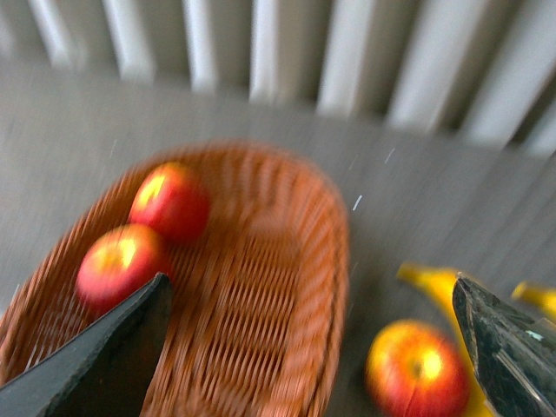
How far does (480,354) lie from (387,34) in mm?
569

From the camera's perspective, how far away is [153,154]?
20.42 inches

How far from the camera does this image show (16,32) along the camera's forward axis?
2.283 ft

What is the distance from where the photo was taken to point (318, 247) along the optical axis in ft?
1.083

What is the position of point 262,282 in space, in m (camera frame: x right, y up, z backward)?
(-0.014, -0.067, -0.333)

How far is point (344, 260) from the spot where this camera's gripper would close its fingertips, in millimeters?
191

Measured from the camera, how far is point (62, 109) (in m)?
0.612

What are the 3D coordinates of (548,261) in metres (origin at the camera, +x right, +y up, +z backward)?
(0.313, -0.056, -0.396)

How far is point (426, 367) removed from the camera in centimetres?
24.0

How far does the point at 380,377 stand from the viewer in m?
0.245

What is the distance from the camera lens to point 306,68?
0.608 metres

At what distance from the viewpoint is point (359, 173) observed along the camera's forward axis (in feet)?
1.650

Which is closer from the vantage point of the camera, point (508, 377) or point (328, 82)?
point (508, 377)

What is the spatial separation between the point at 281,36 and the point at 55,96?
44.3 cm

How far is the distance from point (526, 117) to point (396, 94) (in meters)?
0.218

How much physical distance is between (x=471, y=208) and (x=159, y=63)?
60.0 cm

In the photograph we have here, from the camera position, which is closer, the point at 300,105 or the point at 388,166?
the point at 388,166

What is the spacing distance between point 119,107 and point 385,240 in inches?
20.40

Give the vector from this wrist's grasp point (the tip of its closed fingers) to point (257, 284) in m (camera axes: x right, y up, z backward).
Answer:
(-0.028, -0.047, -0.230)

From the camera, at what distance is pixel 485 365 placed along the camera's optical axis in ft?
0.277

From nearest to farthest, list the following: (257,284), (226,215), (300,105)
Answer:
(257,284) < (226,215) < (300,105)

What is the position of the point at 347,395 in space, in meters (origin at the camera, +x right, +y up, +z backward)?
(0.057, -0.148, -0.279)

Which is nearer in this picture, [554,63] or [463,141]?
[554,63]

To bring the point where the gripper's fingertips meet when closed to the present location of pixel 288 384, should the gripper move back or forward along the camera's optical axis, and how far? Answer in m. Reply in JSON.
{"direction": "forward", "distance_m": 0.151}

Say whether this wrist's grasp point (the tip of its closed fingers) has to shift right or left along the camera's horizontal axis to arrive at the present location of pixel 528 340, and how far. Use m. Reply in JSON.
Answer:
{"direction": "right", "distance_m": 0.044}

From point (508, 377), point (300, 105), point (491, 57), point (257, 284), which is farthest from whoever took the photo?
point (300, 105)

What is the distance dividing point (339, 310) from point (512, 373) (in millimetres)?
181
